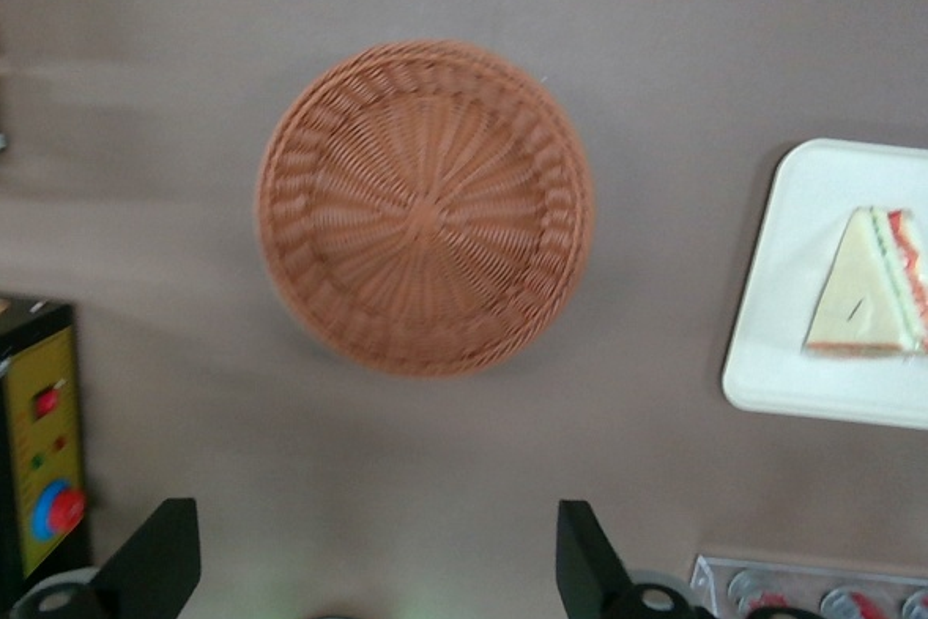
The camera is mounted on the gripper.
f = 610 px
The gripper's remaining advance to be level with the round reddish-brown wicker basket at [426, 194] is 16.8 inches.
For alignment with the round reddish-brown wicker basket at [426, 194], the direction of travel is right.
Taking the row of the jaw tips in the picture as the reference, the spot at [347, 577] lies below it.
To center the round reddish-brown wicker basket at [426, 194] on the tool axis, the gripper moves 0.5 inches right and 3.7 inches up.
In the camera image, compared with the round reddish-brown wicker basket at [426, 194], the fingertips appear lower.
